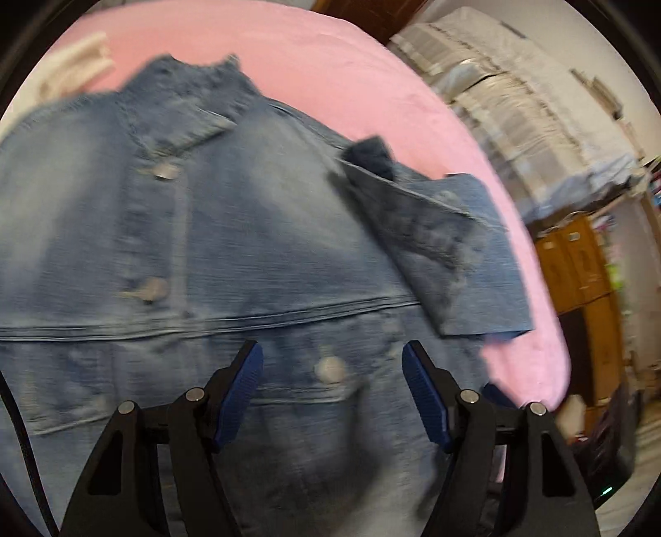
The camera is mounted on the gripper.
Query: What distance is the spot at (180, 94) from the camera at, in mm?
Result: Depth: 166 mm.
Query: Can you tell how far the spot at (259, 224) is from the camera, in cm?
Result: That's 15.8 cm.
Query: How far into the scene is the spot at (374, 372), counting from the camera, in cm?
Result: 15.4 cm.
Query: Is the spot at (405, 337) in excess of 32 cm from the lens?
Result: no
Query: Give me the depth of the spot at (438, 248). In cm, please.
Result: 19.1 cm from the camera.
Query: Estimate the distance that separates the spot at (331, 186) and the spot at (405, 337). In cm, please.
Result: ~13.3 cm
